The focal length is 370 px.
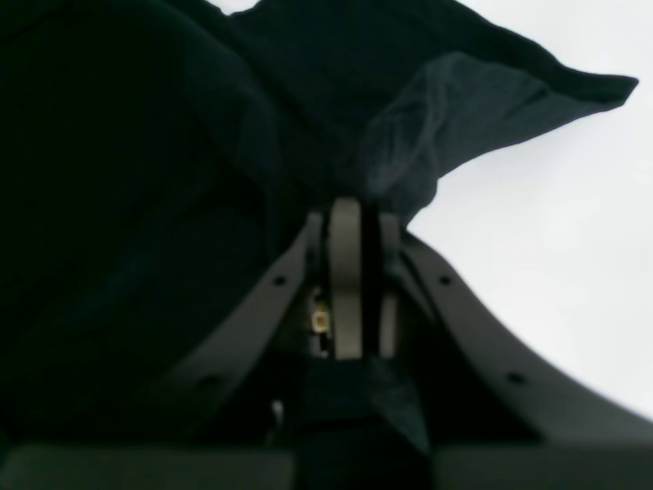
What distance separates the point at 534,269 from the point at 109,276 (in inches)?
8.54

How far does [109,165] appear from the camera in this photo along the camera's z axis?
0.19 metres

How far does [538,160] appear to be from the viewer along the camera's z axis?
0.663 ft

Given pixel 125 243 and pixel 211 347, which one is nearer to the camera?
pixel 211 347

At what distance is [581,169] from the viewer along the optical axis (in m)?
0.20

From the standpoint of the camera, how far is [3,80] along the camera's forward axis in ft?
0.63

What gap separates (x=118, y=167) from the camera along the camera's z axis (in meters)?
0.19

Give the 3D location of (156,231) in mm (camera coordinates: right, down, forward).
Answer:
(-78, -6, 182)

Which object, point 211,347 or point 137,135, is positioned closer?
point 211,347

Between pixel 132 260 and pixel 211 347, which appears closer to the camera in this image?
pixel 211 347

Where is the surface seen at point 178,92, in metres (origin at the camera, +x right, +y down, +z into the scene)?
(-0.069, -0.072, 0.184)

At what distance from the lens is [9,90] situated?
0.19 meters

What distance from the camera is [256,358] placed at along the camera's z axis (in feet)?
0.20

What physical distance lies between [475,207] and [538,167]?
4.3 centimetres

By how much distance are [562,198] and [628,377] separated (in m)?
0.10

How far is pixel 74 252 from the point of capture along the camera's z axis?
0.18 metres

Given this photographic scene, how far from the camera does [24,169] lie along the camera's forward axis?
189mm

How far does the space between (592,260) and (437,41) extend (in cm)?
14.5

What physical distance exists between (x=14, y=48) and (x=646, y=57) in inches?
13.25

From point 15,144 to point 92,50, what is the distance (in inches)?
2.26

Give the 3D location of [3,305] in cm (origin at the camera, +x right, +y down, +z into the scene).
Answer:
(-14.9, 2.8, 18.7)
